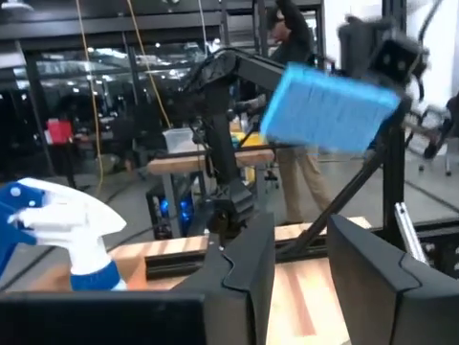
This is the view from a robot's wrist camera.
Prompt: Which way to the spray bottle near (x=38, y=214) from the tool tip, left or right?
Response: left

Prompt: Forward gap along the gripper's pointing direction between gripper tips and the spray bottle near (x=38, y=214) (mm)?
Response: 96 millimeters

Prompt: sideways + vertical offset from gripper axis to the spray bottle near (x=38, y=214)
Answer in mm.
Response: left by 177 millimeters, down by 43 millimeters

